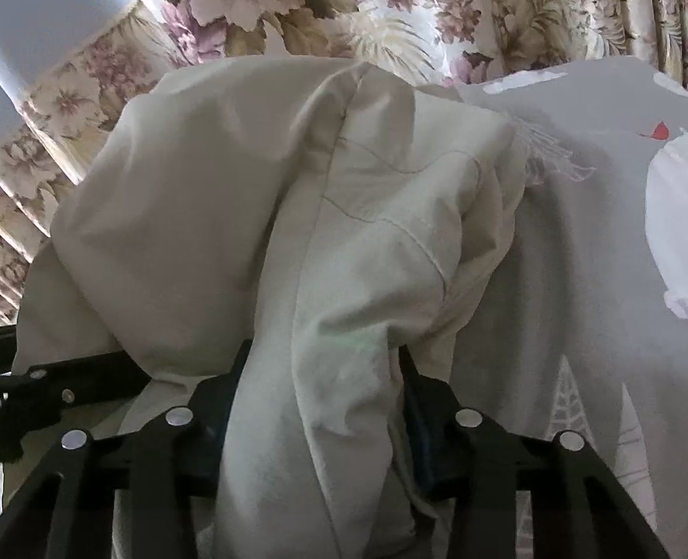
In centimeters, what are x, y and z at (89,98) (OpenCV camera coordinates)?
(-33.4, -23.8, 34.3)

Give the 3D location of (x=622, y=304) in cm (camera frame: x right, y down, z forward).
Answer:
(11.4, 1.2, 11.5)

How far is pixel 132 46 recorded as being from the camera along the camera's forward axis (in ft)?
1.135

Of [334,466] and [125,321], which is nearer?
[334,466]

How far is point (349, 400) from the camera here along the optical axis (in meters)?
0.077

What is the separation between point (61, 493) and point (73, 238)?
0.287 ft

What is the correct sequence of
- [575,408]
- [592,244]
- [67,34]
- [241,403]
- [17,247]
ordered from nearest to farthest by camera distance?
[241,403]
[575,408]
[592,244]
[67,34]
[17,247]

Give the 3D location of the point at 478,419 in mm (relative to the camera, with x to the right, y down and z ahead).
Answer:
(33, 34, 78)

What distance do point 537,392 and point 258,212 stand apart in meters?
0.120

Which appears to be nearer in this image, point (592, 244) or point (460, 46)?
point (592, 244)

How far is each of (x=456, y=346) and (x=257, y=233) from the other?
0.293 ft

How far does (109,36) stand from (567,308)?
0.554 metres

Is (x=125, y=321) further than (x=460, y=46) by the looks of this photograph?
No

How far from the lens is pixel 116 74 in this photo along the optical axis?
356 millimetres

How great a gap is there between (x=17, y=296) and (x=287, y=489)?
0.960 meters

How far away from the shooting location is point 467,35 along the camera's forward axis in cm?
27.8

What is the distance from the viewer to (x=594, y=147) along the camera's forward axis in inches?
6.68

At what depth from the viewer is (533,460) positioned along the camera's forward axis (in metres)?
0.066

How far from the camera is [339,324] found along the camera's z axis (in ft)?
0.287

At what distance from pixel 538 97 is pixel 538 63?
0.758 feet

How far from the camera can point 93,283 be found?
0.105 meters

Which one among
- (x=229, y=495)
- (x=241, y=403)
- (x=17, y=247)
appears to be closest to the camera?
(x=229, y=495)

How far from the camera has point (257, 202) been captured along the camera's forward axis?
0.122 m
